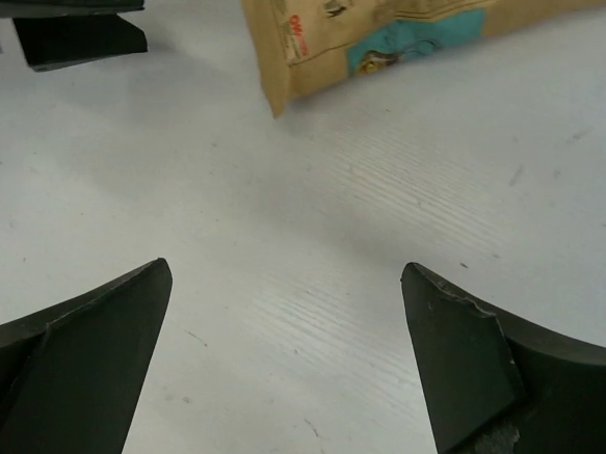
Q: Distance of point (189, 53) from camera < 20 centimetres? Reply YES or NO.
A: NO
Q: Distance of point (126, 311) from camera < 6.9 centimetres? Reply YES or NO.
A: NO
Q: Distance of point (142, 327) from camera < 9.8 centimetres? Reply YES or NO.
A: NO
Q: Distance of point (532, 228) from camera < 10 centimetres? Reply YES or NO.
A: NO
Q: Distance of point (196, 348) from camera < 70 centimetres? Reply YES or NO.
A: YES
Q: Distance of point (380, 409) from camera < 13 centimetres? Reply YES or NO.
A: NO
